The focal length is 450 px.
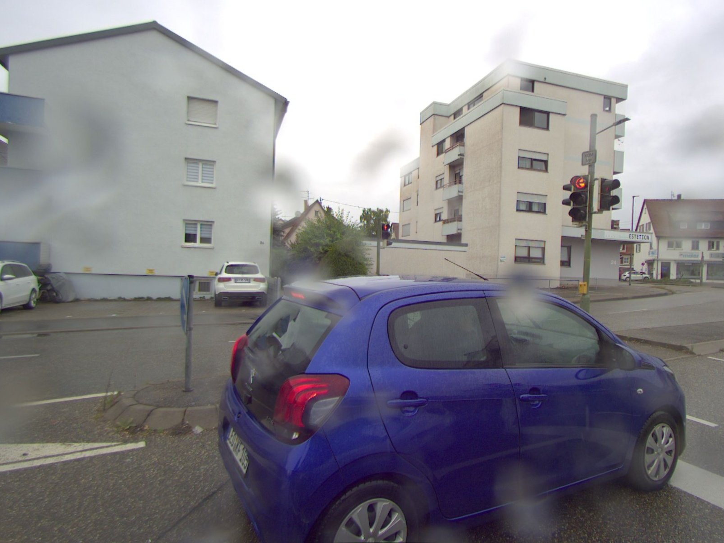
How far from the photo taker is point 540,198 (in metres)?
29.9

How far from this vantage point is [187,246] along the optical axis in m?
20.2

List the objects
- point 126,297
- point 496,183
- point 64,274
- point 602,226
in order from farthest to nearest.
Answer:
1. point 602,226
2. point 496,183
3. point 126,297
4. point 64,274

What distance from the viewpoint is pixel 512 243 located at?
29.3m

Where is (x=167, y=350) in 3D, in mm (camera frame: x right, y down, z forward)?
(-8466, 3291, 19904)

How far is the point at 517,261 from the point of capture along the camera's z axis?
29.5m

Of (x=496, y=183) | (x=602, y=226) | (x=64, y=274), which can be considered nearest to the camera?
(x=64, y=274)

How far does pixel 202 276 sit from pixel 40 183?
22.3ft

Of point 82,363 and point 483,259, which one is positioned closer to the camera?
point 82,363

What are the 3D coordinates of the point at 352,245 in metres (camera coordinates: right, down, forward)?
(-0.36, -0.95, 17.15)

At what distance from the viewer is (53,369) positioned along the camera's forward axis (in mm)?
18647

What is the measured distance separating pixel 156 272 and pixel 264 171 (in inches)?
253

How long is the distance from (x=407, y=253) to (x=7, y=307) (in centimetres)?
1423

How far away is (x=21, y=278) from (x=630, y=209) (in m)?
45.3

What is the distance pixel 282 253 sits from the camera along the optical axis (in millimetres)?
35424

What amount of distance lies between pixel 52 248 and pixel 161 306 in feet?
15.1

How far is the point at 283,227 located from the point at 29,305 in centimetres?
5724

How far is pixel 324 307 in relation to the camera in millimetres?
2170

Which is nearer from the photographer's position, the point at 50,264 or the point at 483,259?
the point at 50,264

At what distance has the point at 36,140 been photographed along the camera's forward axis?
1857cm

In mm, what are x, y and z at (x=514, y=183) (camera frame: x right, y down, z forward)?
(10194, -5630, 29287)

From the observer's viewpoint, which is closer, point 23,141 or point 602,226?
point 23,141

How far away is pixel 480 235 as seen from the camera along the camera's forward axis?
30812 millimetres
